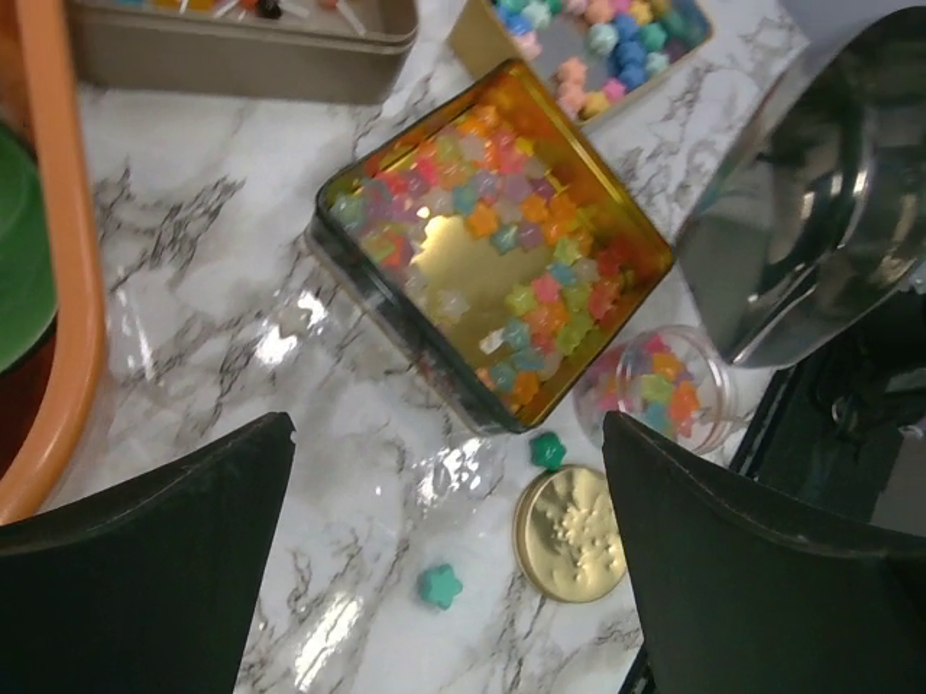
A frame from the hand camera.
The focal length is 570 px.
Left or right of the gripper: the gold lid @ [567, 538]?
right
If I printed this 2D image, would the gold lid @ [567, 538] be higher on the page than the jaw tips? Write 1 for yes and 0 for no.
0
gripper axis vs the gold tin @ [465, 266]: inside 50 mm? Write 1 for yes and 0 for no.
0
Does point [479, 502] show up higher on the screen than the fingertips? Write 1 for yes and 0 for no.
0
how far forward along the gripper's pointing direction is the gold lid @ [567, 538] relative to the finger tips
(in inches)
roughly 2.2 in
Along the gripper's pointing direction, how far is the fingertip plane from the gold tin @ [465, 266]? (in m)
roughly 0.193 m
